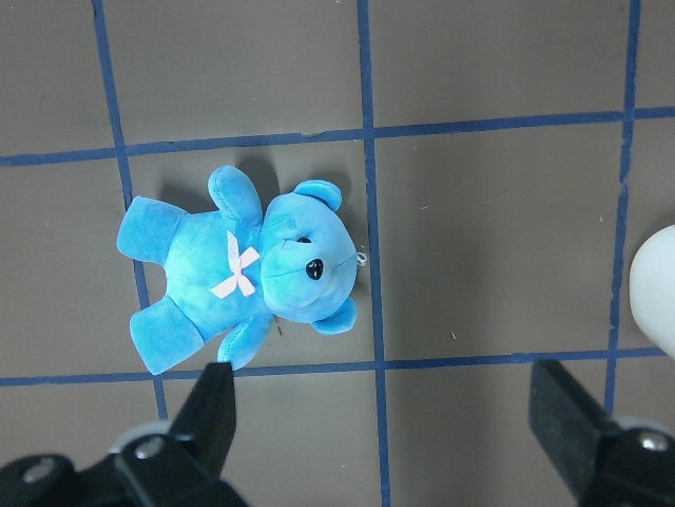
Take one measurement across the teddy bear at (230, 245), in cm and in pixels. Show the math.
True span ≈ 15.6 cm
Edge pixels: (212, 173), (258, 349)
Span in pixels = √((258 - 212)² + (349 - 173)²) = 182 px
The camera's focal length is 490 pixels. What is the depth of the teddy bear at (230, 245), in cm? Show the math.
Depth = focal length × true span / span in pixels = 490 × 15.6 / 182 = 42.0 cm
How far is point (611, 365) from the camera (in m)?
0.485
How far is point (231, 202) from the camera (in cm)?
40.5
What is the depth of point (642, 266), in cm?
45.4
